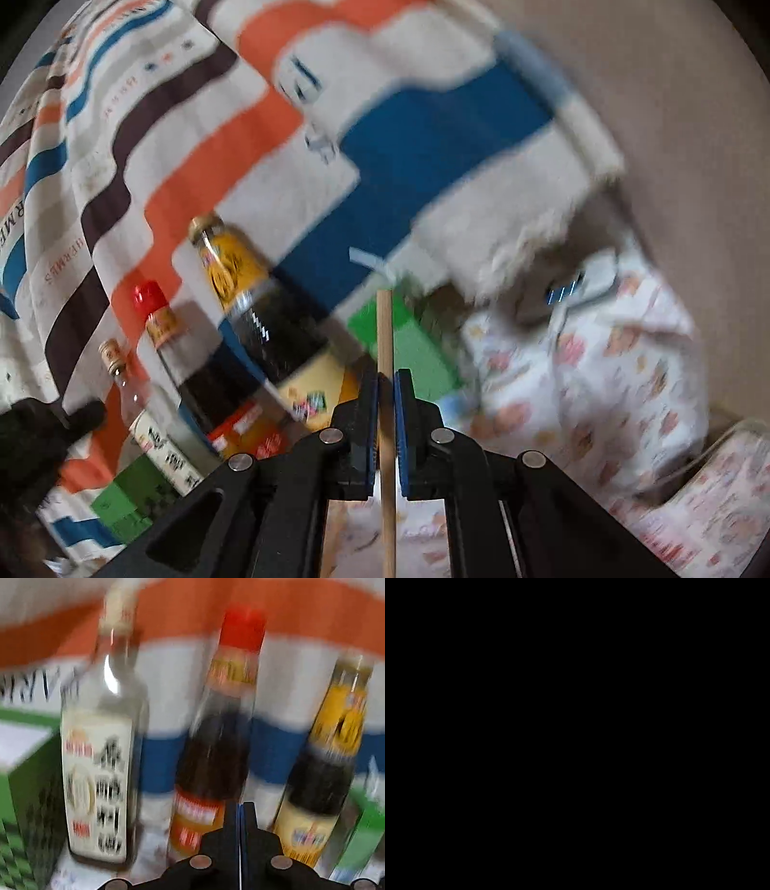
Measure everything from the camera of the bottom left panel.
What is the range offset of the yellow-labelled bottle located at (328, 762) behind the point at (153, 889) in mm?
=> 141 millimeters
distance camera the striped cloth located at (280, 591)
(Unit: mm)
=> 210 millimeters
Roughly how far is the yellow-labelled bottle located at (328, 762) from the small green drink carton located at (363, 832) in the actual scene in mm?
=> 105 millimeters
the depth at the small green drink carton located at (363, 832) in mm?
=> 230 millimeters
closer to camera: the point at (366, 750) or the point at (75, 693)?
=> The point at (75, 693)
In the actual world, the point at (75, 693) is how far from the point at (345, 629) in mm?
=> 230 millimeters
